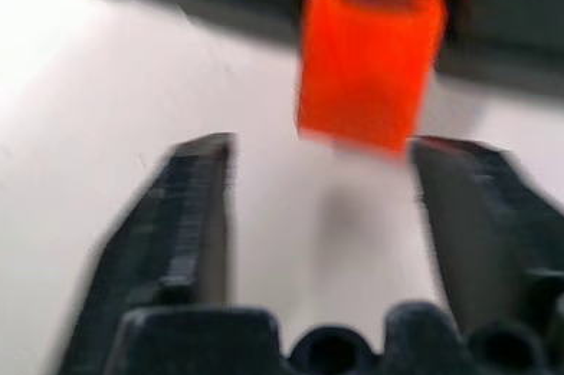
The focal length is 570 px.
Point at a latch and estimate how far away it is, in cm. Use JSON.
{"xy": [370, 62], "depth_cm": 11.3}
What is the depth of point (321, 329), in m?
0.06
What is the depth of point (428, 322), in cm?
6.1
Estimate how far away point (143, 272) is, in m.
0.07
